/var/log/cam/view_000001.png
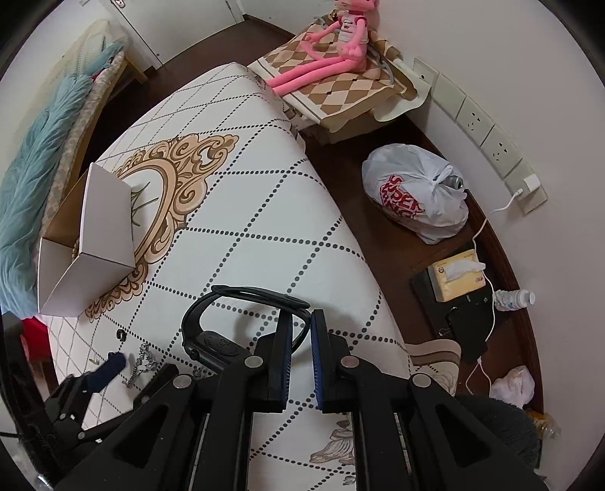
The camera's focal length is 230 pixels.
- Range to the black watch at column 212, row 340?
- ~11.9 cm
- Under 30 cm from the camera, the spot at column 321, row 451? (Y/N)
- Y
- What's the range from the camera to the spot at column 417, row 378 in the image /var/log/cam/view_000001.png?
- ~6.5 cm
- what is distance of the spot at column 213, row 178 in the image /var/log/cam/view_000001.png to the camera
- ~19.9 cm
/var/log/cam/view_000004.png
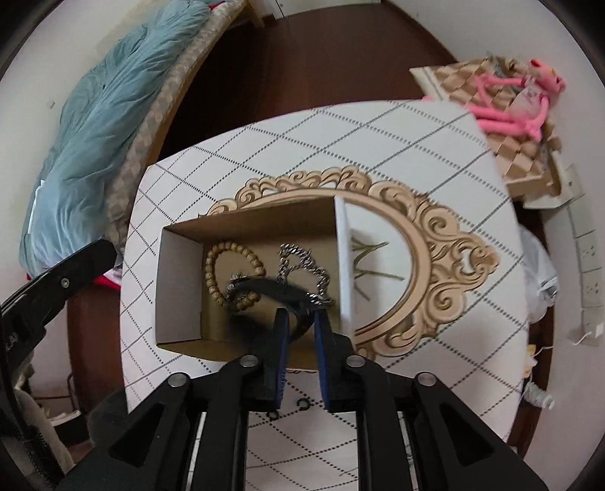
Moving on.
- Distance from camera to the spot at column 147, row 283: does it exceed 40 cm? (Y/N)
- N
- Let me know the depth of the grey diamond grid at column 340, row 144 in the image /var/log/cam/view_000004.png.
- ~24.4 cm
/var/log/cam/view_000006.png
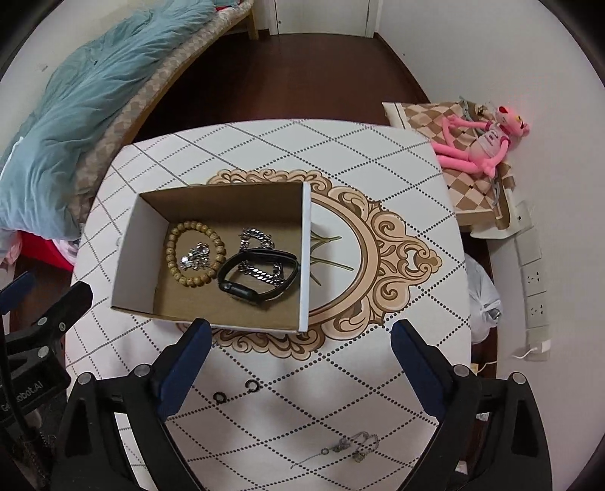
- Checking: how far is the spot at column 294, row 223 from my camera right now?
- ~24.6 cm
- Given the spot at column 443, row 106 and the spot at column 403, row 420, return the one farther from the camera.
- The spot at column 443, row 106
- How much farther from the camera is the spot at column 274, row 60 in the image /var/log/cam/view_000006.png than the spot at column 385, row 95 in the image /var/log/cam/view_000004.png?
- 40.0 cm
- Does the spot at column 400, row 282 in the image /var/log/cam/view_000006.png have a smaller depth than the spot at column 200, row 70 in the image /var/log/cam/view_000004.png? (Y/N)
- Y
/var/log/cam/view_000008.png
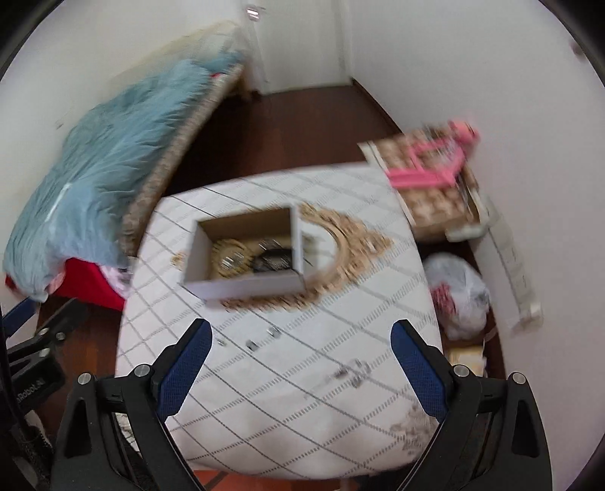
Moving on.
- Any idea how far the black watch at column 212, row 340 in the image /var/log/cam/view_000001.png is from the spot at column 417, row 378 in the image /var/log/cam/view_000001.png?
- ~10.5 cm
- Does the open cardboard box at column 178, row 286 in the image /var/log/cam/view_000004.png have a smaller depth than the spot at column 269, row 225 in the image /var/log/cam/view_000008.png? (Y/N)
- Y
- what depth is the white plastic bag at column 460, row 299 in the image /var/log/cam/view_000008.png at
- ~54.5 cm
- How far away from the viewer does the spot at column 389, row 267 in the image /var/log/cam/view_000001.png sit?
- ~56.2 cm
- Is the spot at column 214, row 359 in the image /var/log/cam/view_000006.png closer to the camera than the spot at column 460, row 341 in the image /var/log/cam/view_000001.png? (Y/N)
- Y
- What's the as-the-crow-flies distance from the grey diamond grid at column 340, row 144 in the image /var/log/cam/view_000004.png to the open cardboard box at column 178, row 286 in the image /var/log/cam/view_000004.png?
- ~24.0 cm
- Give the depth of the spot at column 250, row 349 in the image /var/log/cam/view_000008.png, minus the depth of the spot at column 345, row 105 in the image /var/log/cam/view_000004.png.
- 6.0 cm
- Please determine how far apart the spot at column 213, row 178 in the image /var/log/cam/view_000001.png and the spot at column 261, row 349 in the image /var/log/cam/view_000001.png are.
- ~16.8 cm
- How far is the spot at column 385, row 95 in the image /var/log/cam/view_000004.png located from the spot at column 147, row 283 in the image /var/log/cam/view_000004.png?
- ~102.5 cm
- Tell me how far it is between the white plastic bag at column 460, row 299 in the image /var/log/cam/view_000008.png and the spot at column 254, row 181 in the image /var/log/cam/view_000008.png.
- ~63.1 cm
